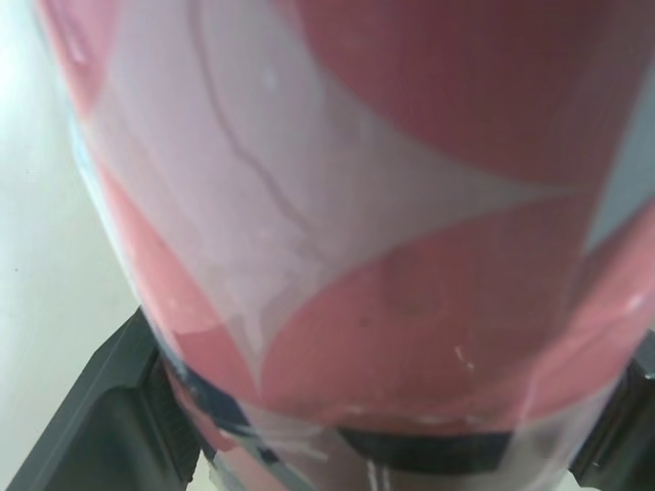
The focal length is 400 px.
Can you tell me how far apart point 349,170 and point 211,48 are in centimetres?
5.1

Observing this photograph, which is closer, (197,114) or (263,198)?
(263,198)

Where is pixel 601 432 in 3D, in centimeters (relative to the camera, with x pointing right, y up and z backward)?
(4.5, -3.1, -6.6)

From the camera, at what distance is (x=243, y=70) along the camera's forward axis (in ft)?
0.280

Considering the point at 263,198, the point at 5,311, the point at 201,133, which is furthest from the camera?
the point at 5,311

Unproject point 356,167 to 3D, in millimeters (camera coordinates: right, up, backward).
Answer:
(4, 11, -59)

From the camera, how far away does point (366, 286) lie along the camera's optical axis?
4.3 cm

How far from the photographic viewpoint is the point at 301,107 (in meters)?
0.081

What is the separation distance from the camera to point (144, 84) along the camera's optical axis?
9.1 centimetres

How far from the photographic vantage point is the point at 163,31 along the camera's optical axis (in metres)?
0.088

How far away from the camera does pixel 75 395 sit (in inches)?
2.37

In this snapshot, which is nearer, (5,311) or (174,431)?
(174,431)

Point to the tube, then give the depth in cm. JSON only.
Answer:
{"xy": [348, 236], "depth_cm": 5.0}

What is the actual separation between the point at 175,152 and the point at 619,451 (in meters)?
0.097

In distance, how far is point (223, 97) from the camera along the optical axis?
82 mm

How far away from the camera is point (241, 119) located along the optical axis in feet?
0.227

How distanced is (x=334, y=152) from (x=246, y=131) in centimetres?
1.4
